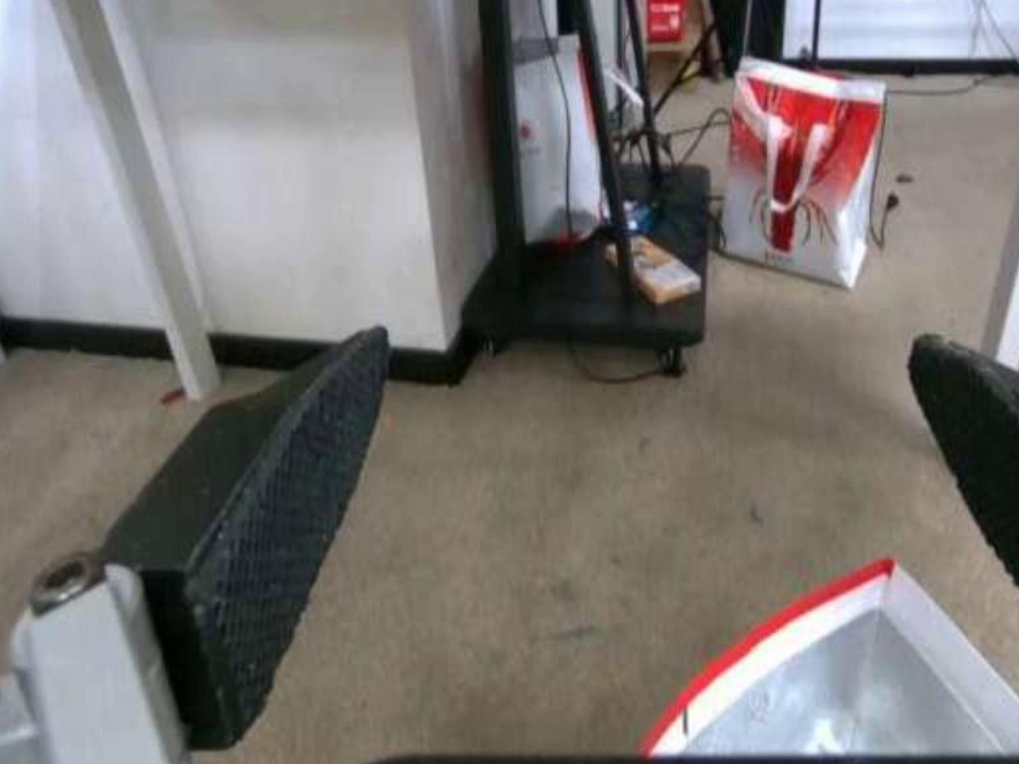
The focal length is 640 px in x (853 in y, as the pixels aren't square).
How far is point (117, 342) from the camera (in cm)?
112.9
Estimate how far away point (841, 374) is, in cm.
103.0
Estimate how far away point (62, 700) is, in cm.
6.1
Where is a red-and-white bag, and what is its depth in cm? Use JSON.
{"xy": [801, 126], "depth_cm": 118.2}
